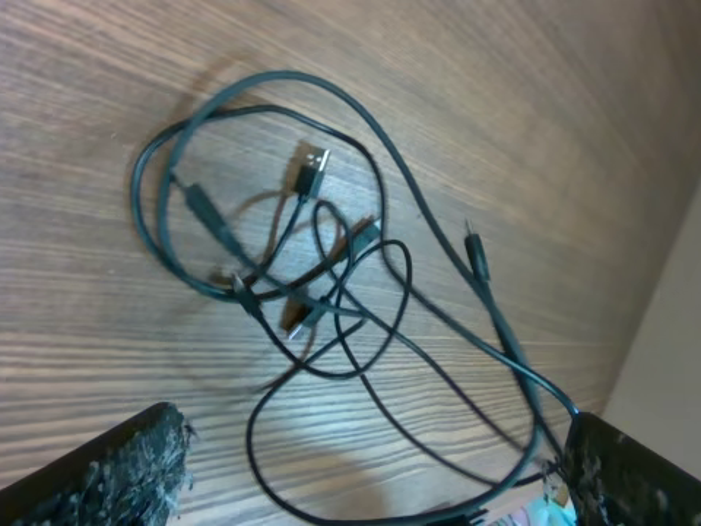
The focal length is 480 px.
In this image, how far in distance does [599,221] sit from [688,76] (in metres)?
0.24

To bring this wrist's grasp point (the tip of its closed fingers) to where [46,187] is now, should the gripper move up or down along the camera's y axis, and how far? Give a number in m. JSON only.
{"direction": "up", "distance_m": 0.065}

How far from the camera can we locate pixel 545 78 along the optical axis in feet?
1.30

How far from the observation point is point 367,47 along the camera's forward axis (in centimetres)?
27.6

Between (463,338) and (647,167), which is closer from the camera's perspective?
(463,338)

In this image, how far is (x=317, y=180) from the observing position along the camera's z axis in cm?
28.3

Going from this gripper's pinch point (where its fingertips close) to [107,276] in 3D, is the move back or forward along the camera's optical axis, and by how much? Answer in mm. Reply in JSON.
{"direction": "forward", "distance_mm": 133}

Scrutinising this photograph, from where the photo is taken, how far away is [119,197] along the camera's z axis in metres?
0.22

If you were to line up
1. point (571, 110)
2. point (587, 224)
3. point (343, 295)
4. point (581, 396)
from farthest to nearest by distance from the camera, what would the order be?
point (581, 396) → point (587, 224) → point (571, 110) → point (343, 295)

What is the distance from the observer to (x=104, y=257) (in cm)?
22.5

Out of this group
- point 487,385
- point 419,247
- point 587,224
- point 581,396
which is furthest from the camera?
point 581,396

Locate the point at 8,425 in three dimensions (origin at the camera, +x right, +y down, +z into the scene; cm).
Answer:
(-15.4, 7.4, 22.2)

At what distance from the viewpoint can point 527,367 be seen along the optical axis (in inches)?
21.97

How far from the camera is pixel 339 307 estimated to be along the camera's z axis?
12.96 inches

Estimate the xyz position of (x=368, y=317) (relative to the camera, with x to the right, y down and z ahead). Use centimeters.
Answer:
(1.4, 4.1, 35.1)

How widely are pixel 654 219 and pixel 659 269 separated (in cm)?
13.7

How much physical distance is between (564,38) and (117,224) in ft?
1.25

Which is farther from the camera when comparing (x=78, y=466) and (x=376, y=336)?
(x=376, y=336)

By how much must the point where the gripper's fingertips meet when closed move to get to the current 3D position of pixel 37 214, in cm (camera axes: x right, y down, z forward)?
(-13.4, -5.4, 10.8)

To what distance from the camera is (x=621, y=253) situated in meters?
0.63

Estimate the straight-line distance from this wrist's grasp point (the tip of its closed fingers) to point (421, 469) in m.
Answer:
0.42

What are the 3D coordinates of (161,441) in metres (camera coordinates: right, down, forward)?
(-0.035, 0.033, 0.089)

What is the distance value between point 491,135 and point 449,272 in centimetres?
11.7

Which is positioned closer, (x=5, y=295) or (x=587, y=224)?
(x=5, y=295)

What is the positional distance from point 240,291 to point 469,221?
0.678 feet

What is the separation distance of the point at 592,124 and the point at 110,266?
1.505 feet

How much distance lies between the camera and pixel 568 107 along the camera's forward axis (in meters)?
0.43
